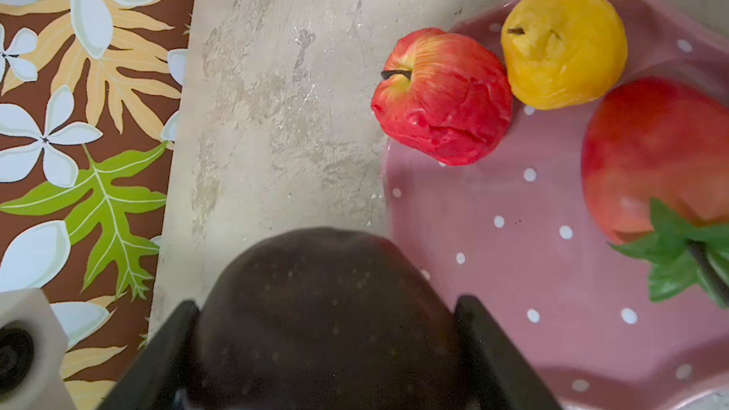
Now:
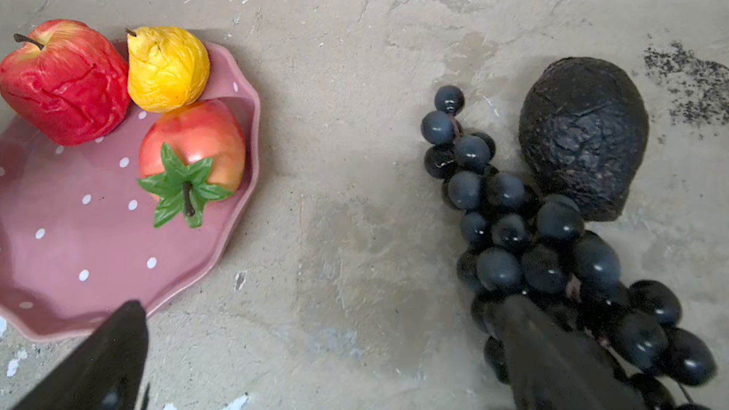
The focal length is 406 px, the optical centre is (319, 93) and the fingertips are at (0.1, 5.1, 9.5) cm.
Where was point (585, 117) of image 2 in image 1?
out of view
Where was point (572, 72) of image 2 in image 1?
out of view
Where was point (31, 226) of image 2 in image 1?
[446, 253]
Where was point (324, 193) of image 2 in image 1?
out of view
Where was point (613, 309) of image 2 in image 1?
out of view
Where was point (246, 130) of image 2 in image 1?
out of view
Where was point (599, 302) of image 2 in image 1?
out of view
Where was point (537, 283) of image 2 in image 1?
out of view
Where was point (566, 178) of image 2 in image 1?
out of view
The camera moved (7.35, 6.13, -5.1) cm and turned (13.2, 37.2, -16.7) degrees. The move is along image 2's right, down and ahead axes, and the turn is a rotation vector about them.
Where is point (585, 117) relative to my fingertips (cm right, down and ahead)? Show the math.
In image 1: out of view, so can't triangulate
Depth ≈ 19.8 cm
Right of the camera = (x − centre x) × depth / focal length = (585 − 319) × 19.8 / 406 = 13.0 cm
Down from the camera = (y − centre y) × depth / focal length = (117 − 93) × 19.8 / 406 = 1.2 cm
From the fingertips = (right, down, depth) − fingertips = (13.0, 1.2, 19.8) − (0.1, 5.1, 9.5) = (12.9, -3.9, 10.3) cm
If I closed now, would that point be between the fingertips? no
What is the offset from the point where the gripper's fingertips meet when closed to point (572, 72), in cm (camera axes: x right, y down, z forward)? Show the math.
In image 1: out of view, so can't triangulate
Depth ≈ 21.1 cm
Right of the camera = (x − centre x) × depth / focal length = (572 − 319) × 21.1 / 406 = 13.1 cm
Down from the camera = (y − centre y) × depth / focal length = (72 − 93) × 21.1 / 406 = -1.1 cm
From the fingertips = (right, down, depth) − fingertips = (13.1, -1.1, 21.1) − (0.1, 5.1, 9.5) = (13.0, -6.2, 11.6) cm
If I closed now, would that point be between the fingertips? no
